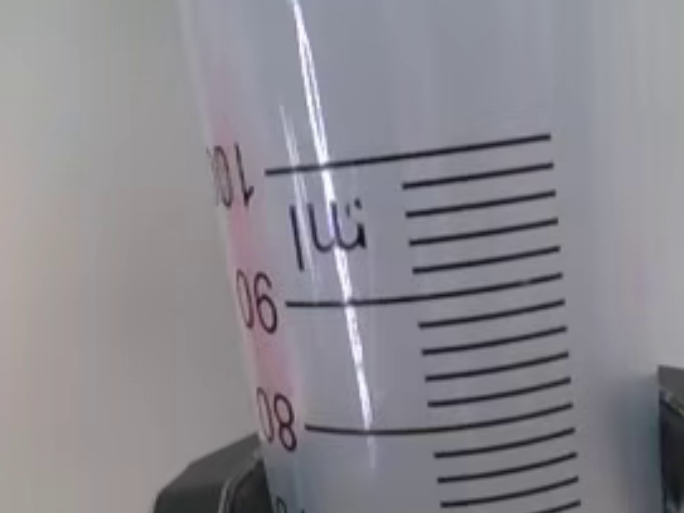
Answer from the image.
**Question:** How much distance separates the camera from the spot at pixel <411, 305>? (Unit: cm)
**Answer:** 7.3 cm.

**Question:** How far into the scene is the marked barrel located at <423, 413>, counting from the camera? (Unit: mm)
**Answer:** 73 mm.

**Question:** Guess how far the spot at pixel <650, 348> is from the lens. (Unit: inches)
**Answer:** 3.1 in.

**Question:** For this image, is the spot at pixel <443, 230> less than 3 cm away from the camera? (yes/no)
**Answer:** No.

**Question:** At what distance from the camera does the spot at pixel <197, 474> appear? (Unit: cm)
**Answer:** 8.2 cm.

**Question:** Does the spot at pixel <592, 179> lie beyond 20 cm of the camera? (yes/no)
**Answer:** No.

